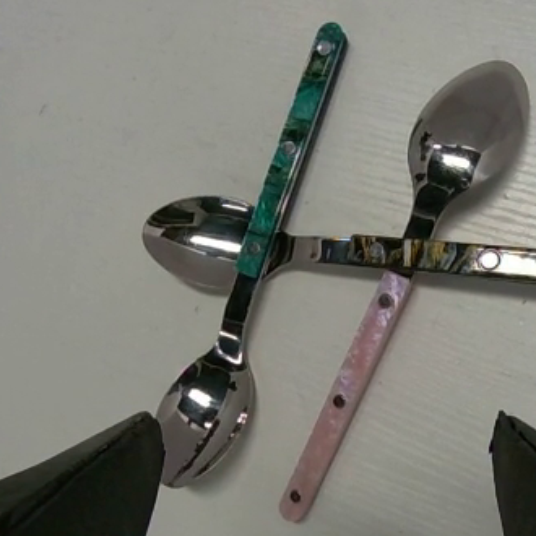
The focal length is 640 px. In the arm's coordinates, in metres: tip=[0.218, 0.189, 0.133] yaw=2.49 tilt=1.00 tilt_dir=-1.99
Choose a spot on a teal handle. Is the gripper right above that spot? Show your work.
Teal handle: at (328, 44)
Where the gripper would land: (431, 419)
Offset right in the image ~ -0.042 m
Offset up in the image ~ 0.159 m
Image right, in the arm's axes = (cos(yaw), sin(yaw)) = (cos(2.49), sin(2.49)) = (-0.795, 0.606)
Image up, in the arm's axes = (-sin(yaw), cos(yaw)) = (-0.606, -0.795)
Move = offset right * image right + offset up * image up = -0.042 * (-0.795, 0.606) + 0.159 * (-0.606, -0.795) = (-0.063, -0.152) m
New position = tip + move = (0.218, 0.189) + (-0.063, -0.152) = (0.155, 0.037) m
Distance to move = sqrt((-0.063)**2 + (-0.152)**2) = 0.165 m
Lined up (within 0.02 m)? 0.165 >= 0.02, so no
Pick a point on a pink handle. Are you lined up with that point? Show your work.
Pink handle: at (379, 320)
Where the gripper would land: (431, 419)
Offset right in the image ~ -0.020 m
Offset up in the image ~ 0.040 m
Image right, in the arm's axes = (cos(yaw), sin(yaw)) = (cos(2.49), sin(2.49)) = (-0.795, 0.606)
Image up, in the arm's axes = (-sin(yaw), cos(yaw)) = (-0.606, -0.795)
Move = offset right * image right + offset up * image up = -0.020 * (-0.795, 0.606) + 0.040 * (-0.606, -0.795) = (-0.008, -0.044) m
New position = tip + move = (0.218, 0.189) + (-0.008, -0.044) = (0.210, 0.145) m
Distance to move = sqrt((-0.008)**2 + (-0.044)**2) = 0.045 m
Lined up (within 0.02 m)? 0.045 >= 0.02, so no
